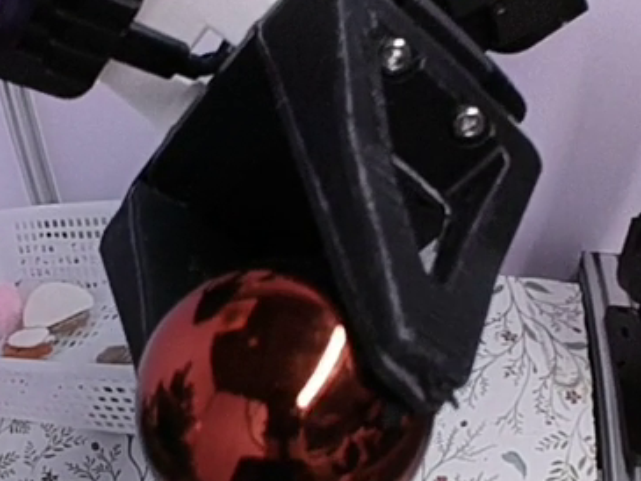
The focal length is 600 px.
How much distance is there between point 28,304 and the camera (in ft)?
1.91

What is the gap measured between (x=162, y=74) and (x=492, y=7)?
0.12m

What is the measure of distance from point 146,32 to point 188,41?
15 millimetres

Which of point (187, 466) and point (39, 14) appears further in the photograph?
point (39, 14)

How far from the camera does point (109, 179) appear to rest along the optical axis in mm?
792

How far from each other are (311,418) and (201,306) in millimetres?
24

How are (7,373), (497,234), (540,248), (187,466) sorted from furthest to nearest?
(540,248) → (7,373) → (497,234) → (187,466)

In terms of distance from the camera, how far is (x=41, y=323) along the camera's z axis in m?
0.56

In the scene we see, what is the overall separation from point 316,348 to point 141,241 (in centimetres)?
6.7

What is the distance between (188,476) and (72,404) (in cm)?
38.6

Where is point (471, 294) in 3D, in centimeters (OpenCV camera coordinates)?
(2.3, 0.8, 8.9)

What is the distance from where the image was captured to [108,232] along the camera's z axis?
0.14 metres

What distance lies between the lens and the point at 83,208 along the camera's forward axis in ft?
1.97

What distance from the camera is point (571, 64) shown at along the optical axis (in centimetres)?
57.1

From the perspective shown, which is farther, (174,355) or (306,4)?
(306,4)

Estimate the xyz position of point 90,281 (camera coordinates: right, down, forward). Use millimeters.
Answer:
(-254, 43, 627)

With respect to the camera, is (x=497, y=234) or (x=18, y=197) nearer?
(x=497, y=234)

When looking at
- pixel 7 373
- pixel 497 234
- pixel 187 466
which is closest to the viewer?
pixel 187 466

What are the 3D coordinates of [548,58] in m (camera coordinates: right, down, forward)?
(0.237, -0.190, 0.575)

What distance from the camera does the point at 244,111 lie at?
5.08 inches

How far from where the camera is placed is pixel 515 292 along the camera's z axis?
0.60m

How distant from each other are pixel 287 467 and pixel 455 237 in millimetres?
50

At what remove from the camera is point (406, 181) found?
12.3 cm
